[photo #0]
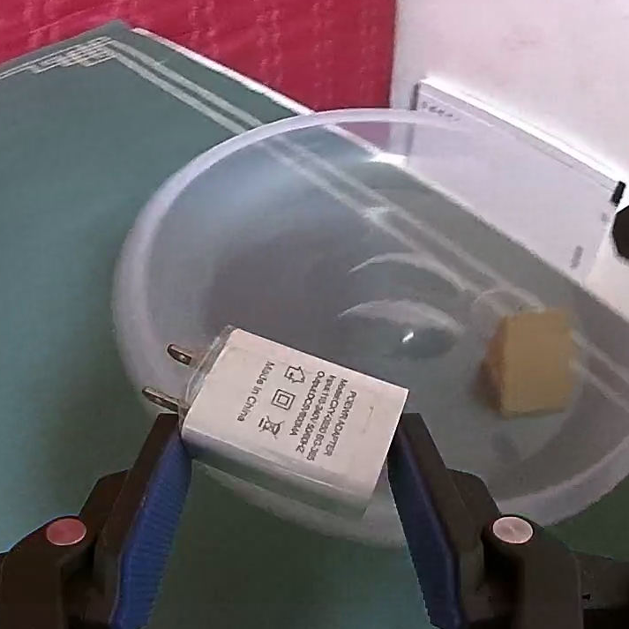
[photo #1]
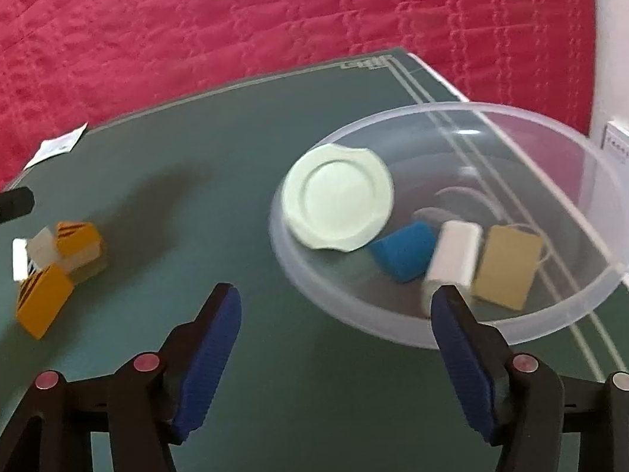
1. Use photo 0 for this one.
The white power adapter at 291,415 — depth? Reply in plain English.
The camera is 4.2 inches from the white power adapter at 291,415.
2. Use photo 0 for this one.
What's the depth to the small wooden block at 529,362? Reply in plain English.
It's roughly 7.2 inches from the lens.
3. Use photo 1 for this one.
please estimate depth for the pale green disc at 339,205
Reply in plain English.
Maybe 8.7 inches.
